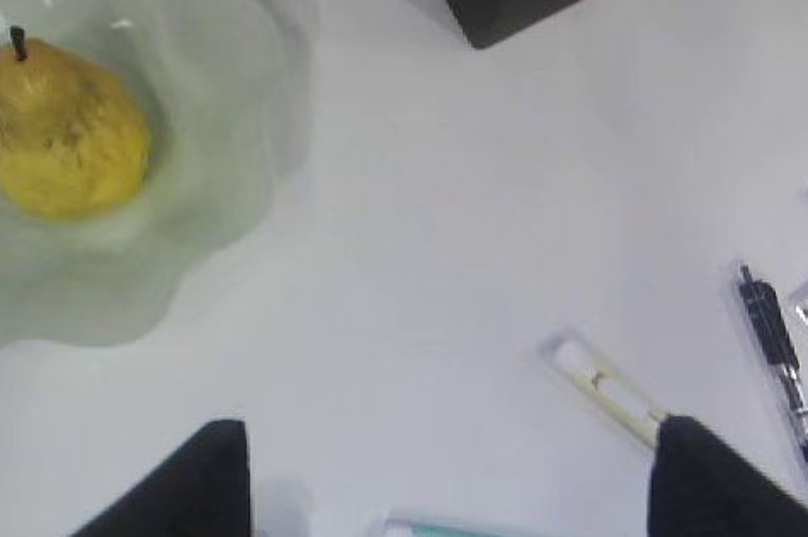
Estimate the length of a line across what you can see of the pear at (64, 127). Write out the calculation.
Physical span: about 6.9 cm
Edge pixels: (25, 211), (95, 63)
Span in the image = sqrt((95 - 25)^2 + (211 - 63)^2) = 164 px
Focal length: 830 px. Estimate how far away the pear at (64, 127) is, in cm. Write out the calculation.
Depth = focal length * physical span / span in the image = 830 * 6.9 / 164 = 34.9 cm
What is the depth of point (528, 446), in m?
0.404
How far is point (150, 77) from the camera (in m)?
0.408
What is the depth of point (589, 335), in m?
0.414
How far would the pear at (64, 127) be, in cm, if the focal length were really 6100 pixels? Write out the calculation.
Depth = focal length * physical span / span in the image = 6100 * 6.9 / 164 = 256.6 cm
